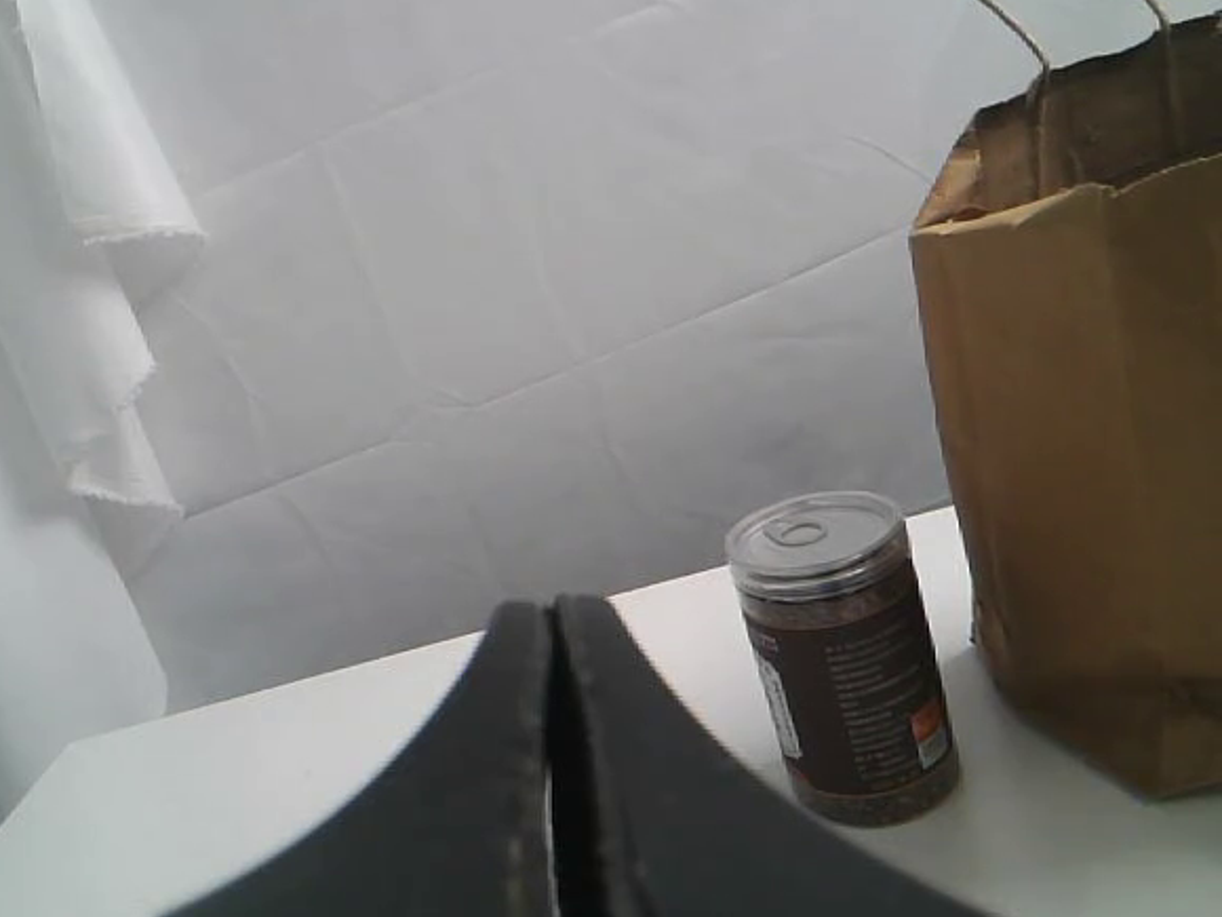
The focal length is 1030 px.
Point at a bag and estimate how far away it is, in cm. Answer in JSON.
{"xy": [1086, 424], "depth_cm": 34.3}
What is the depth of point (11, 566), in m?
0.80
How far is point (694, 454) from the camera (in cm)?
87.4
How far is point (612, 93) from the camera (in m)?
0.77
